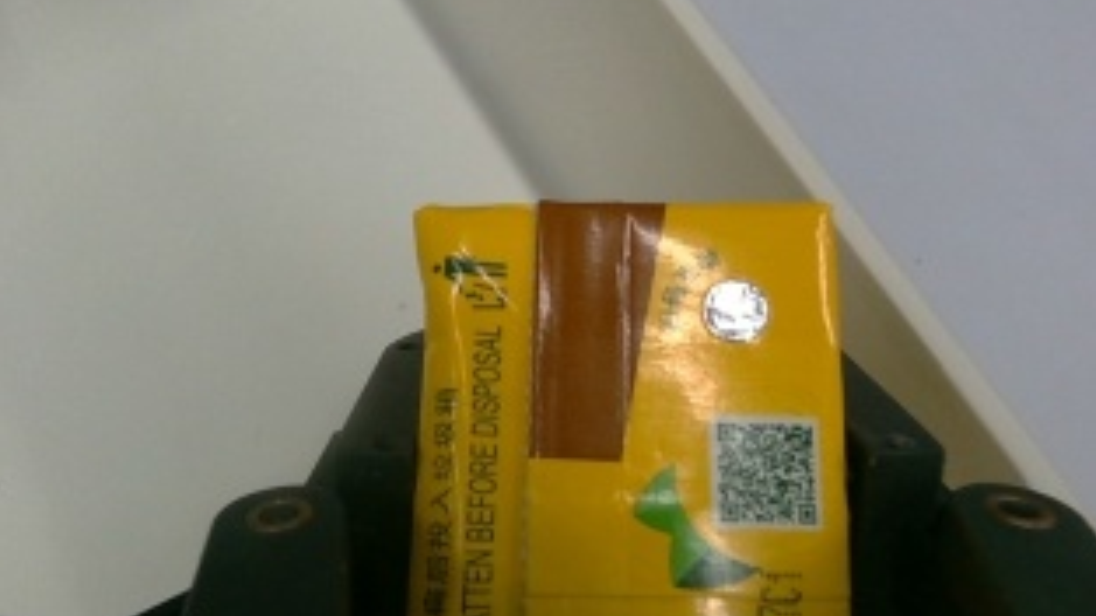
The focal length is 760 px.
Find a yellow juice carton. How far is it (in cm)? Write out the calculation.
Pixel: (628, 589)
Edges: (418, 493), (842, 493)
Size in the image = 842 - 418 = 424 px
Physical size ≈ 4.1 cm
Distance = focal length · physical size / size in the image = 760 · 4.1 / 424 = 7.3 cm
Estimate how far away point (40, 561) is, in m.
0.180
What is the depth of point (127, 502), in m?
0.185
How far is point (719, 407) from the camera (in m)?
0.075
